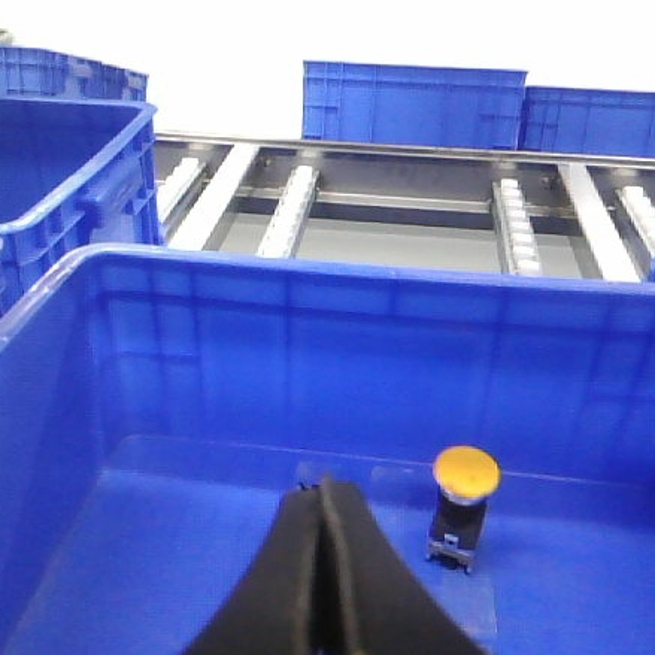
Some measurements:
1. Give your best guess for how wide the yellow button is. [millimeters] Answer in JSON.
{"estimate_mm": 38}
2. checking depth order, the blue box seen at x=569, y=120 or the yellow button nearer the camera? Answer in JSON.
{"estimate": "yellow button"}
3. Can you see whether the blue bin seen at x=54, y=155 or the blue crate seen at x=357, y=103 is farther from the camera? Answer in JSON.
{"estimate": "blue crate"}
